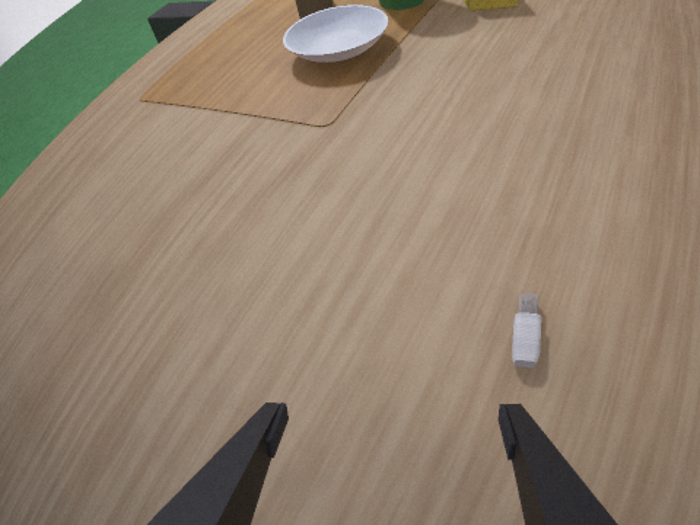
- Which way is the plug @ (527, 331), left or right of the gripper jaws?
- Right.
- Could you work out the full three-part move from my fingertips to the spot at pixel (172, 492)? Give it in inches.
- Left 5.5 inches, down 3.7 inches and forward 1.1 inches.
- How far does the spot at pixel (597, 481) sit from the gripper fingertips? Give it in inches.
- About 5.2 inches.
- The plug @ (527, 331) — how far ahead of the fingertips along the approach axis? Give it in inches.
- About 3.5 inches.
